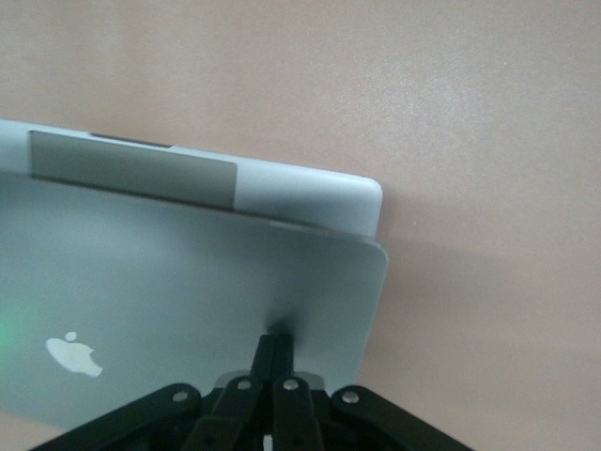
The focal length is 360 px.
how about the point at 516,386, is it farther than 380 millimetres from the camera
no
Need depth of the apple logo at 73,353 from the camera. Use millimetres.
About 220 millimetres from the camera.
For my depth test, please say which of the point at 439,362 and the lid at 188,291 is the farther object.
The point at 439,362, it's more distant.
Now determine: the point at 81,163 or the point at 497,89, which is farther from the camera?
The point at 81,163, by depth.
